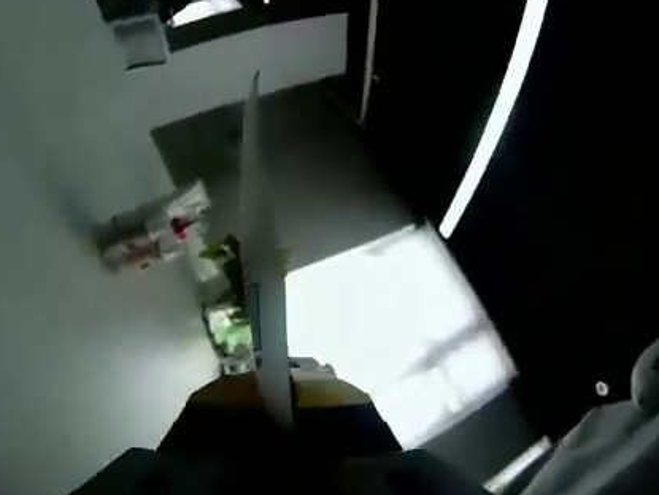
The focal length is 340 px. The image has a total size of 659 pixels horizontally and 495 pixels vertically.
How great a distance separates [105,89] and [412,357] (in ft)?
8.808

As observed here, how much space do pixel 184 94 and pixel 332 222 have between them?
1823 millimetres

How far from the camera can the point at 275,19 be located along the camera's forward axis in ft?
8.257

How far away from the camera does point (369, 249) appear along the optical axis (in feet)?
10.123

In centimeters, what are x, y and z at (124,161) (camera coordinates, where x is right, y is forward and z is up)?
(-49.1, 68.6, 20.5)

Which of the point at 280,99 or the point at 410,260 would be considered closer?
the point at 410,260

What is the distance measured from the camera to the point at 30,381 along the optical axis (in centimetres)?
17.7

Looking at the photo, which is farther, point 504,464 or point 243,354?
point 504,464

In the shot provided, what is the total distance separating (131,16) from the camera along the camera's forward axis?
4.231 feet

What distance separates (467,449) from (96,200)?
293.1 centimetres

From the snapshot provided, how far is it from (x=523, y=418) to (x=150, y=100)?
4369mm

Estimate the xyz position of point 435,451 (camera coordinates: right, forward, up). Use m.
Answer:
(0.896, 2.235, -1.619)

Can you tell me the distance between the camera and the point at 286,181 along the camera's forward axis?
3.311 meters

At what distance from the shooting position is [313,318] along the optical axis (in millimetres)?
2730

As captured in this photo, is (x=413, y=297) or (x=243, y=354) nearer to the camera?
(x=243, y=354)

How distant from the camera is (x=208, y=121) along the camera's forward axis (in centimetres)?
343.6

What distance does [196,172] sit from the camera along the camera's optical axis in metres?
3.117

